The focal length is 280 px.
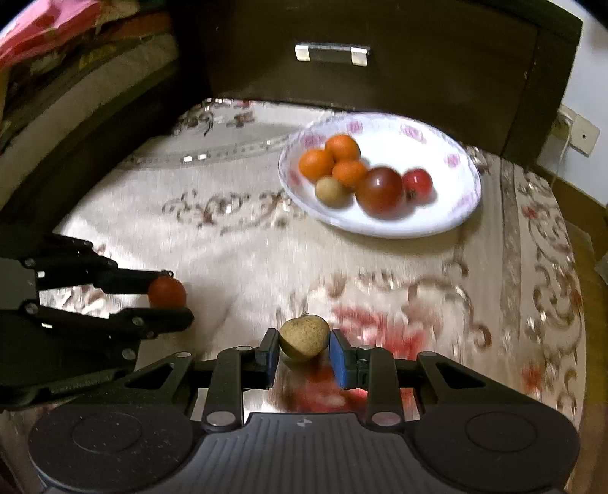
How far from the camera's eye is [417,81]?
0.249 meters

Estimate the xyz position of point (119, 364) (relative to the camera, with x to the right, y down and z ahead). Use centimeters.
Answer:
(-9.4, 4.9, 11.2)

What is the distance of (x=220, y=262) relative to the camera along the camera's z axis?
0.713 ft

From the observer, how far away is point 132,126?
331 mm

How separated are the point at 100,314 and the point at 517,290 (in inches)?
13.58

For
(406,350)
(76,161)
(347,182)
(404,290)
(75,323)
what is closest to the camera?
(75,323)

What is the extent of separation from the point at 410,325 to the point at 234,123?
337 mm

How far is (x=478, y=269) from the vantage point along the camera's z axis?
191 mm

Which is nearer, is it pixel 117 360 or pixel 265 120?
pixel 117 360

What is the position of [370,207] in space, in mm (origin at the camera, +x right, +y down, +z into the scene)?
(48, -46, 205)

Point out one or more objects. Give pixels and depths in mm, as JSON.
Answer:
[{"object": "small tan round fruit", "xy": [304, 338], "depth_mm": 131}, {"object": "white flowered plate", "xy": [460, 160], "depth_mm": 225}, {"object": "small red tomato", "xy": [418, 184], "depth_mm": 209}]

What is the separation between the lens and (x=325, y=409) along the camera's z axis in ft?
0.490

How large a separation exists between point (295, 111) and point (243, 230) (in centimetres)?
21.1

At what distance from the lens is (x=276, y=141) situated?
30.9cm

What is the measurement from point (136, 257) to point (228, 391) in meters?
0.212

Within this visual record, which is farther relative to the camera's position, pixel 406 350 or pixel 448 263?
pixel 448 263

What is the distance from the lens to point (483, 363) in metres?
0.150

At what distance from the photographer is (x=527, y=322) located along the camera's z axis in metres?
0.160
